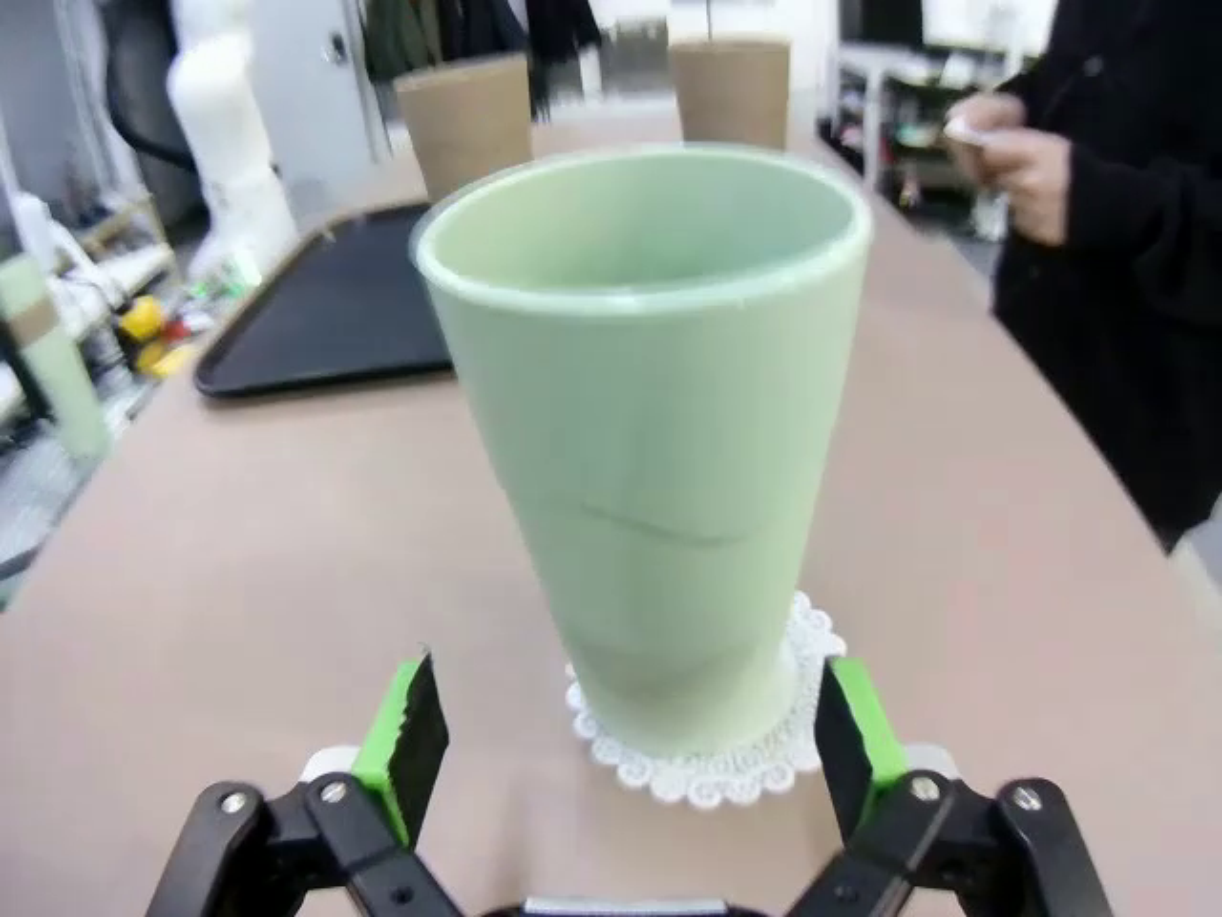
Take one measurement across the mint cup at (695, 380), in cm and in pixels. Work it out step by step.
Actual size ≈ 12.5 cm
Endpoints: (611, 151), (785, 622)
Size in pixels = √((785 - 611)² + (622 - 151)²) = 502 px
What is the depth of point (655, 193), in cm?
15.9
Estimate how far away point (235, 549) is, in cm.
30.1
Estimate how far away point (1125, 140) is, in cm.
38.4
